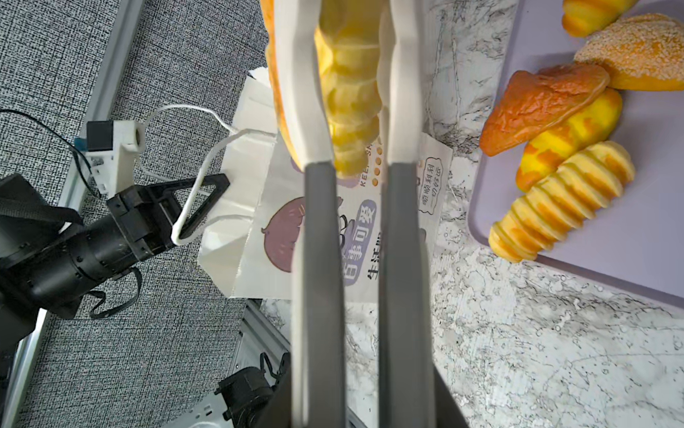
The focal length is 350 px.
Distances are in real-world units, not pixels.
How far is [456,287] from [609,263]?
17.4 cm

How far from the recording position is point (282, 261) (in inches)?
13.07

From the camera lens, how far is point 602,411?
31.6 centimetres

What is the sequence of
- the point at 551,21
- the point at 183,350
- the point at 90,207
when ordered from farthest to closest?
the point at 183,350 → the point at 90,207 → the point at 551,21

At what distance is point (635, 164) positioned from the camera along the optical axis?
0.313 metres

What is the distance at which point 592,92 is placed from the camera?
298mm

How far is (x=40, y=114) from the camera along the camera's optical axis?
60.7 centimetres

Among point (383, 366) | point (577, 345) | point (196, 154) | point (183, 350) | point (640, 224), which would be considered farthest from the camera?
point (183, 350)

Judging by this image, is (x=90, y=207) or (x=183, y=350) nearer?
(x=90, y=207)

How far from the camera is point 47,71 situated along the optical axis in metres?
0.597

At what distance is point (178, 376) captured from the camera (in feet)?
2.732

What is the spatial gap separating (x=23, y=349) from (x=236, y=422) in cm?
41.5

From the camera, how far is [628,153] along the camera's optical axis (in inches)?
12.54

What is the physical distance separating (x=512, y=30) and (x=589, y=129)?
0.624 ft

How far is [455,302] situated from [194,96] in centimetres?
63.8

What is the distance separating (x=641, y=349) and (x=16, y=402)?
908mm

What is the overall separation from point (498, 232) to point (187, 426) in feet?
1.548

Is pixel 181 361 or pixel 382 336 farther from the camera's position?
pixel 181 361

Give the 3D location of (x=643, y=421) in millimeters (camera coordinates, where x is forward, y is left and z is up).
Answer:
(294, -256, -163)

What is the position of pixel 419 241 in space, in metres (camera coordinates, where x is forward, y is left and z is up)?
(0.071, -0.016, -0.005)

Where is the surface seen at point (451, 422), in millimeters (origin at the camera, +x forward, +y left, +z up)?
(69, -21, -37)

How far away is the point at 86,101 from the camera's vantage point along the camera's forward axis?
2.082ft

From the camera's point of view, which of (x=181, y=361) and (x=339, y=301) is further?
(x=181, y=361)
